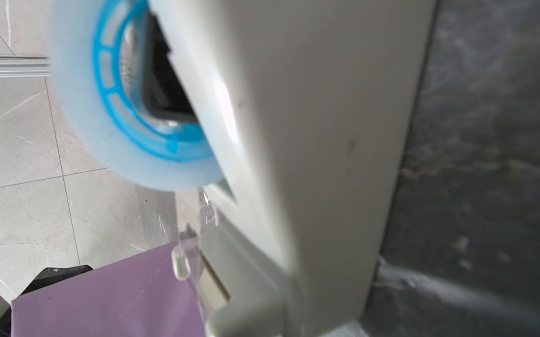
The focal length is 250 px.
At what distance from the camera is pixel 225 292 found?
67mm

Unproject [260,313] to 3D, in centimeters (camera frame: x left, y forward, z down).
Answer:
(0.3, 6.2, 3.3)

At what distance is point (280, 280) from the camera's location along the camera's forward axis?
0.200 ft

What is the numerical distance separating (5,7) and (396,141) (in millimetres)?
688

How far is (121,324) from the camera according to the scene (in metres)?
0.17

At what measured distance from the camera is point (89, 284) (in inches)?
6.82

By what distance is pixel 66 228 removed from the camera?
2.056 feet

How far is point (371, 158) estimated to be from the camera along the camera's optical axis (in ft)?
0.18

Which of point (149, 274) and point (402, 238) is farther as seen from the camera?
point (149, 274)

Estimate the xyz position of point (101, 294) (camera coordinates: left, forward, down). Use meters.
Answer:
(0.126, 0.174, 0.088)

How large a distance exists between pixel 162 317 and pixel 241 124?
0.654 feet

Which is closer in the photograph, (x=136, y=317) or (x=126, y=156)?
(x=126, y=156)

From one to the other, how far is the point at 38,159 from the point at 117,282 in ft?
2.17

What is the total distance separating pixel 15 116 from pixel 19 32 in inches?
8.59

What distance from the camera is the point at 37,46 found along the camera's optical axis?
21.11 inches

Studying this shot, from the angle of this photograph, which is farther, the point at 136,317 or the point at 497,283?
the point at 136,317

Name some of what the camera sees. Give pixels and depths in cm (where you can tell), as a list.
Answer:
- blue tape roll (124, 95)
- dispenser (299, 130): 4.3 cm

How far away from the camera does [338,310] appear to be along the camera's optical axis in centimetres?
7.0
